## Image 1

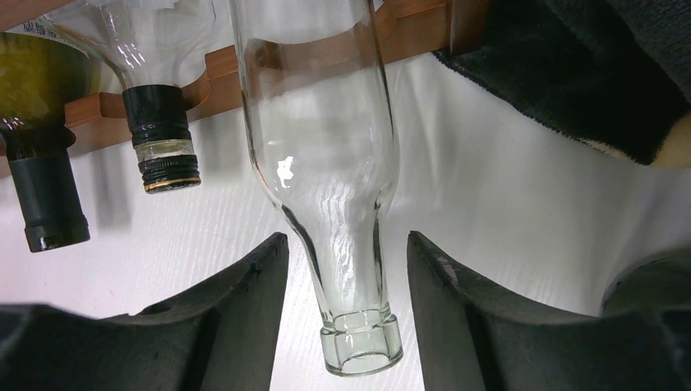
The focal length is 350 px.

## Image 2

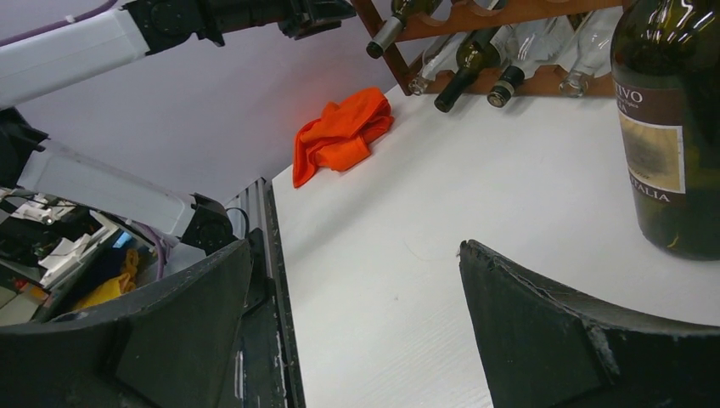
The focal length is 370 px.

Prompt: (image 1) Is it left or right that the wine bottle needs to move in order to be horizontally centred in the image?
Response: Right

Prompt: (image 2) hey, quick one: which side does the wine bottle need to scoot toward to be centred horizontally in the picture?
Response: Left

